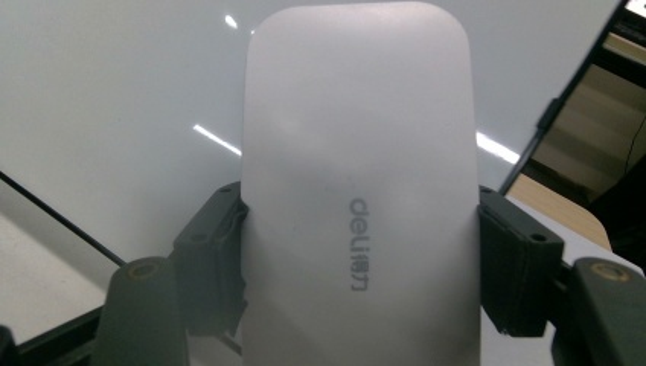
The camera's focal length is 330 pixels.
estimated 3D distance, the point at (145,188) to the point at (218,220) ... 88 mm
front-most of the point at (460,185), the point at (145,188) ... the point at (460,185)
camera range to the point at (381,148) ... 83 mm
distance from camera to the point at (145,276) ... 61 mm
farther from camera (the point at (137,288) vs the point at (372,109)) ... the point at (372,109)
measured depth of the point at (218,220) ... 75 mm
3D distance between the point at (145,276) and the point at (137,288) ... 3 mm
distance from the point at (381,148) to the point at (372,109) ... 10 mm
